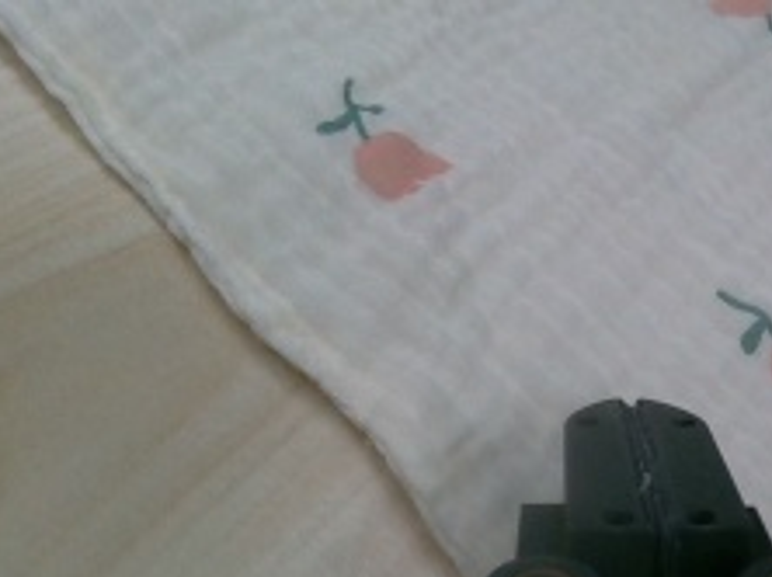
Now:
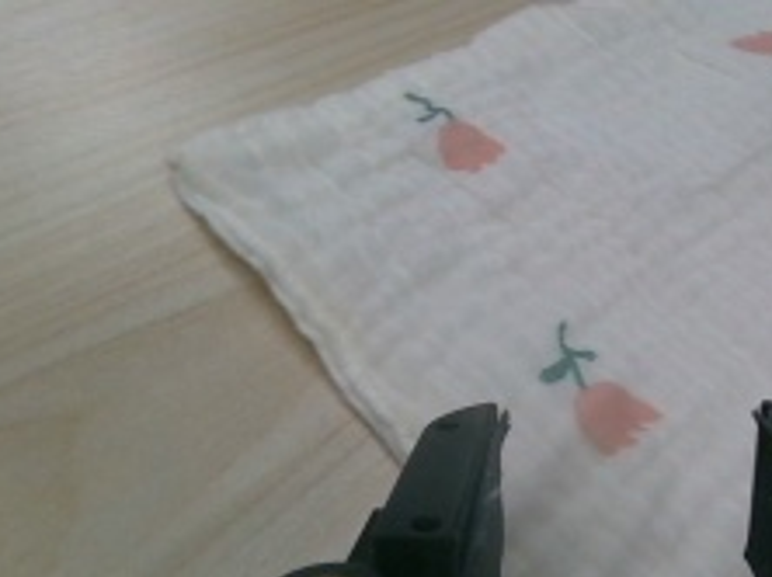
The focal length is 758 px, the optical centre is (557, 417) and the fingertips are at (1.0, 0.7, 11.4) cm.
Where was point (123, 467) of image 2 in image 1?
[56, 432]
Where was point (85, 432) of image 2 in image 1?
[8, 394]
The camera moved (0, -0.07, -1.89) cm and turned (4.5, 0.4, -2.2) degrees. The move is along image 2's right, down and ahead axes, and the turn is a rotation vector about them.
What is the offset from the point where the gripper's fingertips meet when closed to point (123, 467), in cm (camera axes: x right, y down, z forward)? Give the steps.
Match in image 1: (56, 432)
Lens distortion: small
Corrected for the turn = (56, 432) rotated by (-4.5, -0.4, 2.2) degrees = (45, 472)
Shift in x = 45 − 123 = -78 px
Pixels from centre = 45 − 557 = -512 px
Depth = (focal length × move right − pixels from centre × move ahead) ÷ shift = (758 × 0 − (-512) × (-1.89)) ÷ (-78) = (0 − 967.68) ÷ (-78) = -967.68 ÷ (-78) = 12.4 cm
Right of the camera = (x − centre x) × depth ÷ focal length = (123 − 557) × 12.4 ÷ 758 = -7.1 cm
Down from the camera = (y − centre y) × depth ÷ focal length = (467 − 417) × 12.4 ÷ 758 = 0.8 cm
From the fingertips = (right, down, depth) − fingertips = (-7.1, 0.8, 12.4) − (1.0, 0.7, 11.4) = (-8.1, 0.1, 1.0) cm
Is that point where the fingertips would close? no
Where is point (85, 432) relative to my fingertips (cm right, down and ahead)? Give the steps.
Match in image 1: (8, 394)
Lens distortion: small
Corrected for the turn = (8, 394) rotated by (-4.5, -0.4, 2.2) degrees = (0, 432)
Shift in x = 0 − 85 = -85 px
Pixels from centre = 0 − 557 = -557 px
Depth = (focal length × move right − pixels from centre × move ahead) ÷ shift = (758 × 0 − (-557) × (-1.89)) ÷ (-85) = (0 − 1052.73) ÷ (-85) = -1052.73 ÷ (-85) = 12.4 cm
Right of the camera = (x − centre x) × depth ÷ focal length = (85 − 557) × 12.4 ÷ 758 = -7.7 cm
Down from the camera = (y − centre y) × depth ÷ focal length = (432 − 417) × 12.4 ÷ 758 = 0.2 cm
From the fingertips = (right, down, depth) − fingertips = (-7.7, 0.2, 12.4) − (1.0, 0.7, 11.4) = (-8.7, -0.5, 1.0) cm
Is that point where the fingertips would close? no
